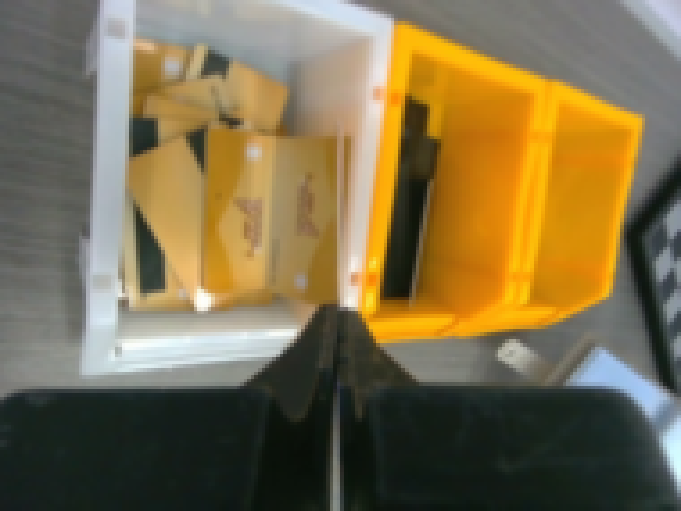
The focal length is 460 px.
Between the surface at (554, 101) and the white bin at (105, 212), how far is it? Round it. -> 26 cm
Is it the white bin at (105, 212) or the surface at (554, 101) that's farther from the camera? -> the surface at (554, 101)
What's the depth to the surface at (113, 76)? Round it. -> 16 cm
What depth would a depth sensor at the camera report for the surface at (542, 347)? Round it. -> 46 cm
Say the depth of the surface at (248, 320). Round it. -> 25 cm
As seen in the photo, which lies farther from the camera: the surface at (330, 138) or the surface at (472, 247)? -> the surface at (472, 247)
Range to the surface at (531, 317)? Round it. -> 37 cm
